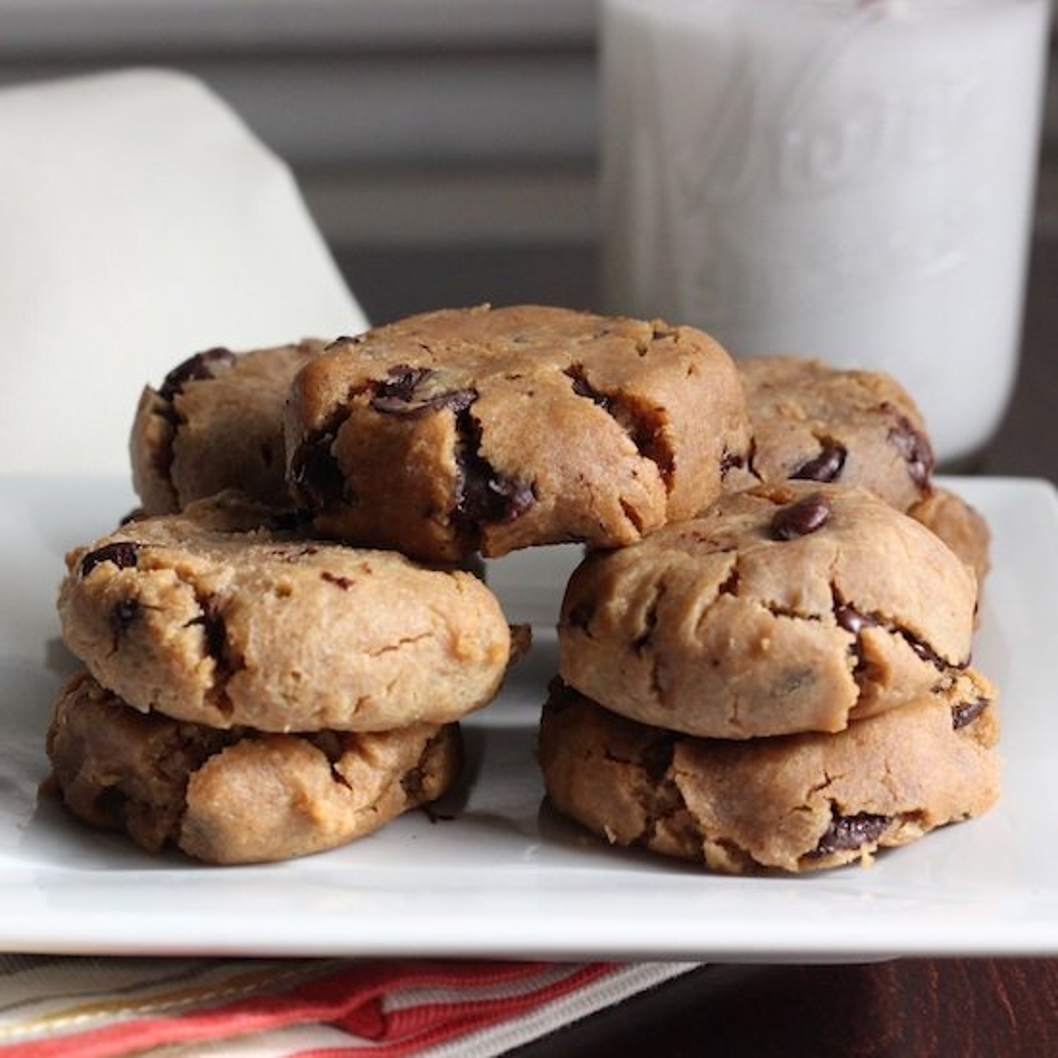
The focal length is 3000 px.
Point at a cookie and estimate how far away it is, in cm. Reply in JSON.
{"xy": [510, 429], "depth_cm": 37.9}
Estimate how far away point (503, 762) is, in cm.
40.4
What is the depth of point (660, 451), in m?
0.386
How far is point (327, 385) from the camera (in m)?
0.389
